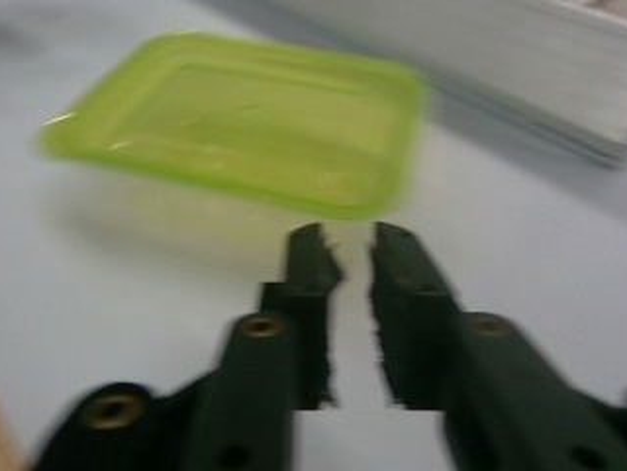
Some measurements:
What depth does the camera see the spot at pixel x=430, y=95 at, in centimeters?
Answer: around 28.7 centimeters
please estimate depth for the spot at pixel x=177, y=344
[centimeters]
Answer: around 17.6 centimeters
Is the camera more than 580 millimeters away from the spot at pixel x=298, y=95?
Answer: nope
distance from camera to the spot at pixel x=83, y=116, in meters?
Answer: around 0.192 meters
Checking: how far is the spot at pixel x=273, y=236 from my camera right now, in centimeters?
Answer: around 21.1 centimeters
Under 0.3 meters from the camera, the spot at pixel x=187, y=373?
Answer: yep
